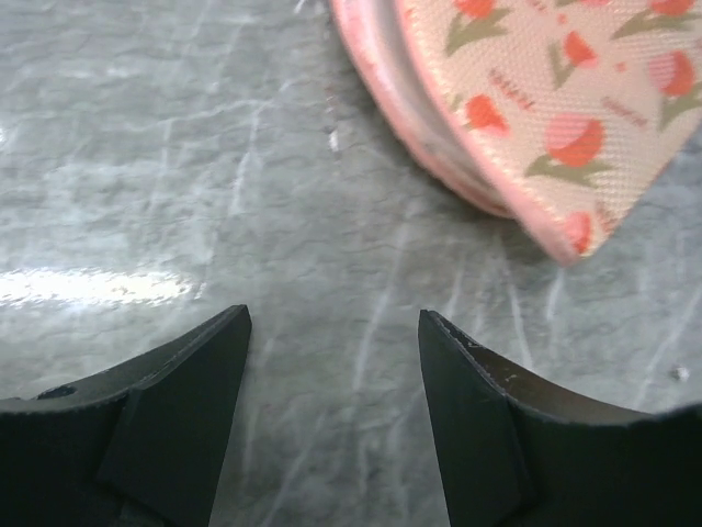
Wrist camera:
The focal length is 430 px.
Estimate depth: the surface at (42, 157). Report lengths in inches. Just the number. 6
Compute the depth of the surface at (317, 411) in camera coordinates. Report lengths in inches. Just the number. 6
I'd like the distance from the camera to the surface at (496, 423). Report lengths in inches. Just the number. 3
So how far away from us is the surface at (148, 323) in this picture, in inches? Just the number. 6
The surface at (425, 317) vs the surface at (377, 335), which is nearer the lens? surface at (425, 317)
How far away does the surface at (137, 48) sit from the point where this was shot, in inches? Just the number. 7
How far would I have to move to get from the surface at (148, 323) to the surface at (377, 335) in a straight line, in inches? Just the number. 3
